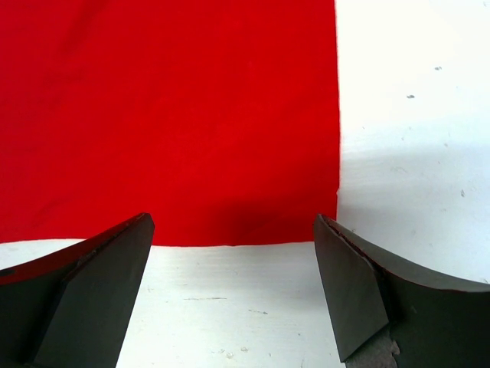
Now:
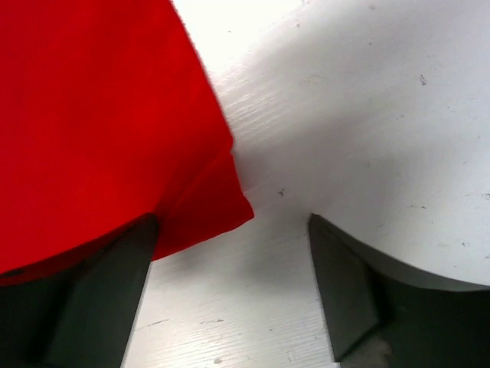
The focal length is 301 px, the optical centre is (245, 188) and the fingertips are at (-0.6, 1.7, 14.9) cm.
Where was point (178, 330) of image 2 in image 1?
[230, 309]
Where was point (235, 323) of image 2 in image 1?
[275, 319]
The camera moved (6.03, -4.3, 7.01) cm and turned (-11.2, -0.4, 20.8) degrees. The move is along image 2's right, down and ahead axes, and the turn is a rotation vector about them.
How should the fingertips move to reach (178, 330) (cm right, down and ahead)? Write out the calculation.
In image 1: (230, 309)
Lens distortion: small
Without the rotation = (230, 309) rotated by (11.2, 0.4, -20.8) degrees = (264, 243)
Parallax in y = 243 - 330 = -87 px
Pixels from centre = 243 - 188 = 55 px
Depth = (focal length * move down - pixels from centre * move ahead) / parallax = (301 * (-4.3) - 55 * 7.01) / (-87) = (-1294.3 - 385.55) / (-87) = -1679.85 / (-87) = 19.3 cm
Right of the camera = (x - centre x) * depth / focal length = (178 - 245) * 19.3 / 301 = -4.3 cm
Down from the camera = (y - centre y) * depth / focal length = (330 - 188) * 19.3 / 301 = 9.1 cm
Offset = (right, down, depth) - fingertips = (-4.3, 9.1, 19.3) - (-0.6, 1.7, 14.9) = (-3.7, 7.4, 4.4) cm
If I closed now, would that point be between the fingertips? no
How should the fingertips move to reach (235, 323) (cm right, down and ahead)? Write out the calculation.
In image 1: (275, 319)
Lens distortion: small
Without the rotation = (275, 319) rotated by (11.2, 0.4, -20.8) degrees = (307, 237)
Parallax in y = 237 - 323 = -86 px
Pixels from centre = 237 - 188 = 49 px
Depth = (focal length * move down - pixels from centre * move ahead) / parallax = (301 * (-4.3) - 49 * 7.01) / (-86) = (-1294.3 - 343.49) / (-86) = -1637.79 / (-86) = 19.0 cm
Right of the camera = (x - centre x) * depth / focal length = (235 - 245) * 19.0 / 301 = -0.6 cm
Down from the camera = (y - centre y) * depth / focal length = (323 - 188) * 19.0 / 301 = 8.5 cm
Offset = (right, down, depth) - fingertips = (-0.6, 8.5, 19.0) - (-0.6, 1.7, 14.9) = (0.0, 6.8, 4.1) cm
If I closed now, would that point be between the fingertips? no
